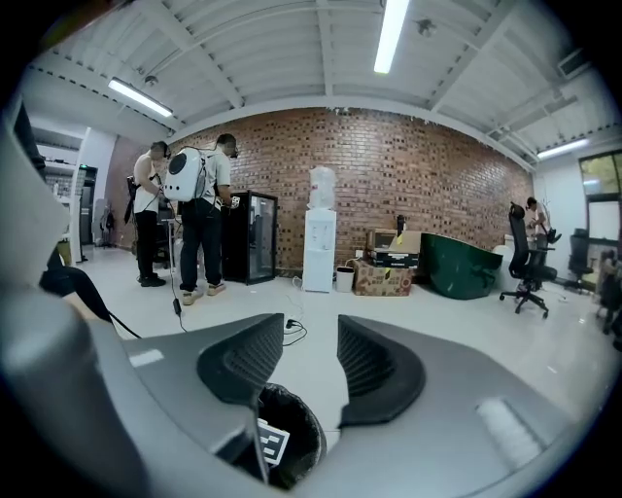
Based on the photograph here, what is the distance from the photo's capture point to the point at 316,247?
57.79 inches

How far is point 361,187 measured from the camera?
69.65 inches

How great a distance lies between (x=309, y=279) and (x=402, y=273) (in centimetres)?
99.6

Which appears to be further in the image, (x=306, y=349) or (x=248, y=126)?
(x=248, y=126)

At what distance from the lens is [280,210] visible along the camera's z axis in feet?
6.330

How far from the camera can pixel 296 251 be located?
1948 millimetres

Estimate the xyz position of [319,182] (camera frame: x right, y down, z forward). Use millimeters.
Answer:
(81, -643, 1457)

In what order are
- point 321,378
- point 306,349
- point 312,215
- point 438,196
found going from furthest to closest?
point 438,196, point 312,215, point 306,349, point 321,378

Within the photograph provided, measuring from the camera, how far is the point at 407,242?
139.5cm

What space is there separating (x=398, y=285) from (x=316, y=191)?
1333 millimetres

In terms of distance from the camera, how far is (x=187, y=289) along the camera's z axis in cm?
110.7

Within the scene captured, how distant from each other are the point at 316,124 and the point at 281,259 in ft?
6.546

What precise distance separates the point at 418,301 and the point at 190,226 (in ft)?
7.795

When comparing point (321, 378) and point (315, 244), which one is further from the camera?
point (315, 244)

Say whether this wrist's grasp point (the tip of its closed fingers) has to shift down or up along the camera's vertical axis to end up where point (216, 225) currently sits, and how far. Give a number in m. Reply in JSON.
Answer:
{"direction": "up", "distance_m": 0.233}

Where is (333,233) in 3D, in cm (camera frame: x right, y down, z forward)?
(22.0, -10.1, 142.8)

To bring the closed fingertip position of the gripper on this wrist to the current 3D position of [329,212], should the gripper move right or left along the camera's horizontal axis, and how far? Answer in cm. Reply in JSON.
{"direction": "right", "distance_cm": 18.8}

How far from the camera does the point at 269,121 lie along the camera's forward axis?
1821 millimetres

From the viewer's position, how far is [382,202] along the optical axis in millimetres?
1754

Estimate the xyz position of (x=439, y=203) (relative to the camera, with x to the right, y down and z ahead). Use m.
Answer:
(1.815, -0.571, 1.646)

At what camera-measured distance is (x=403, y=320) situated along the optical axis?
963 millimetres

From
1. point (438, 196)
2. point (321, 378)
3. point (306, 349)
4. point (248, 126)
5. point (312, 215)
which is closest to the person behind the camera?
point (321, 378)

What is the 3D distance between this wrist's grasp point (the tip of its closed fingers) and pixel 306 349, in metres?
0.811

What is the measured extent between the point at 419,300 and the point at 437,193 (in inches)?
59.36

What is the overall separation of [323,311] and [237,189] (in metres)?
2.016

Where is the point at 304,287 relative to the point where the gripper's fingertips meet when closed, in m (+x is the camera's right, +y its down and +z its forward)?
(-0.065, 0.407, 1.412)
